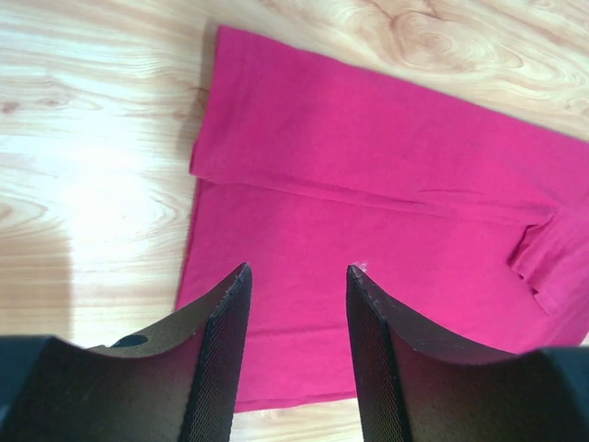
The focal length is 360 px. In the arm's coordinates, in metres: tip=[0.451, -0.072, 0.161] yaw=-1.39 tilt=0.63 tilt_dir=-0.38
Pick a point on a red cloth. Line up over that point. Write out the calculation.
Red cloth: at (334, 165)
Spot straight below the gripper: (232, 191)
Gap right in the picture: about 0.085 m
Gap up in the picture: about 0.016 m
Picture right, in the arm's axes = (cos(yaw), sin(yaw)) = (cos(-1.39), sin(-1.39)) = (0.180, -0.984)
Picture up, in the arm's axes = (-sin(yaw), cos(yaw)) = (0.984, 0.180)
Move = gap right * picture right + gap up * picture up = 0.085 * (0.180, -0.984) + 0.016 * (0.984, 0.180) = (0.031, -0.081) m
Target = tip + move = (0.451, -0.072) + (0.031, -0.081) = (0.482, -0.153) m
Distance to move = sqrt(0.031^2 + (-0.081)^2) = 0.087 m
Lined up already (within 0.02 m)? 0.087 >= 0.02, so no
